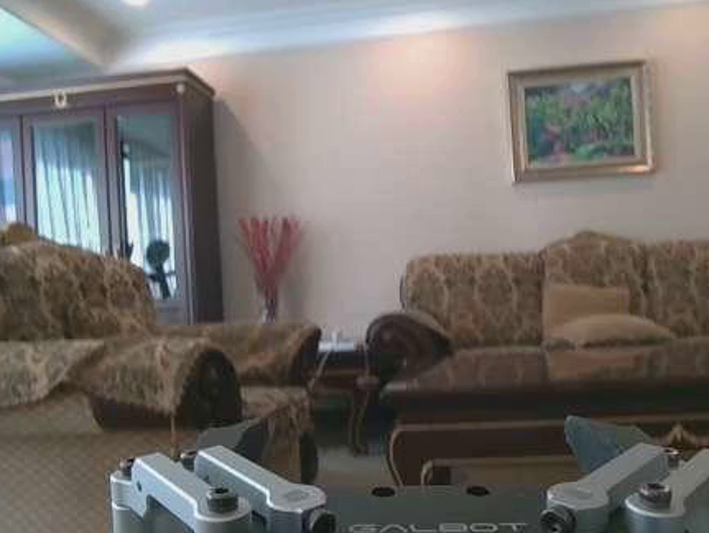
What distance is the spot at pixel [413, 124] from the camera at?

approx. 4.00 meters

What's the depth to the spot at pixel [576, 219]?

approx. 3.80 meters

2 meters: is the spot at pixel [55, 209] farther than that from the camera?

yes

Kindly provide the distance between the spot at pixel [175, 364] and the spot at pixel [346, 234].

approx. 2.57 meters

I want to know how far the spot at pixel [699, 244] is from the camera.

approx. 3.41 meters

What is the distance between the camera and the spot at pixel [175, 364]?

approx. 1.53 meters

